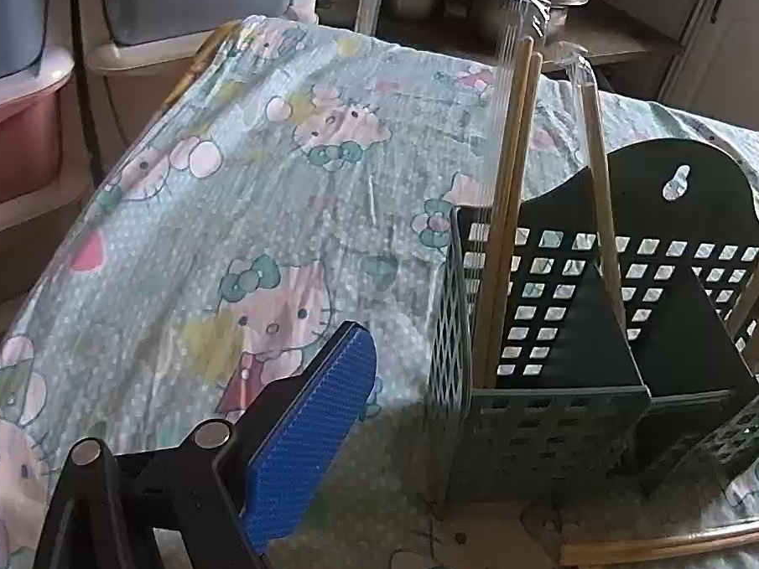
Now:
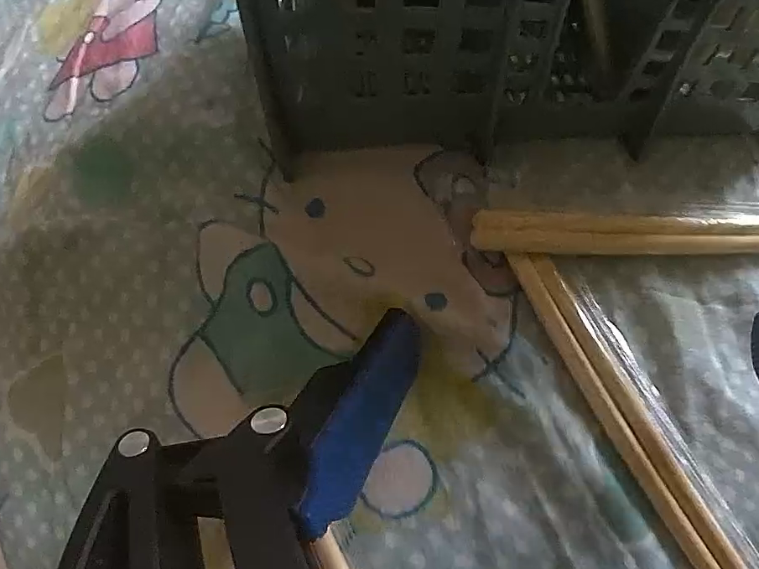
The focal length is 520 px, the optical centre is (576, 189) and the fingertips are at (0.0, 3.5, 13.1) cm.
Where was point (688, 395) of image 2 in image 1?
out of view
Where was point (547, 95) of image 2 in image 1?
[600, 478]
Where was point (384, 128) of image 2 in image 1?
[502, 496]
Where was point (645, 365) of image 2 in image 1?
out of view
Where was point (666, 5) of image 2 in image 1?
[674, 439]
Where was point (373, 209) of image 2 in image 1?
[498, 542]
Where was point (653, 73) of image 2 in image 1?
[663, 465]
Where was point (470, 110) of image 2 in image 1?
[555, 486]
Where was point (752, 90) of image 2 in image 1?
[723, 454]
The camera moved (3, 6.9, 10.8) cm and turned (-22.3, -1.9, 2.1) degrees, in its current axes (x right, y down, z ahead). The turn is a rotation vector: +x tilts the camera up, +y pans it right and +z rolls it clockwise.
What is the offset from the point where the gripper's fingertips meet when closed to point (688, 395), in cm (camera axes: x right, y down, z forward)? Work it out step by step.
In image 1: out of view, so can't triangulate
Depth ≈ 12.5 cm
Right of the camera ≈ 2.9 cm
Down from the camera ≈ 5.4 cm
From the fingertips = (right, down, depth) − fingertips = (2.9, 5.4, 12.5) − (0.0, 3.5, 13.1) = (2.9, 1.9, -0.6) cm
Would the fingertips close on that exact spot? maybe
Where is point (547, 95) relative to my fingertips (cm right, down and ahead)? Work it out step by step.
In image 1: (600, 478)
Lens distortion: too large to triangulate
Depth ≈ 14.0 cm
Right of the camera = (x − centre x) × depth / focal length = (547 − 576) × 14.0 / 520 = -0.8 cm
Down from the camera = (y − centre y) × depth / focal length = (95 − 189) × 14.0 / 520 = -2.5 cm
From the fingertips = (right, down, depth) − fingertips = (-0.8, -2.5, 14.0) − (0.0, 3.5, 13.1) = (-0.8, -6.0, 0.9) cm
Would the fingertips close on that exact spot? no
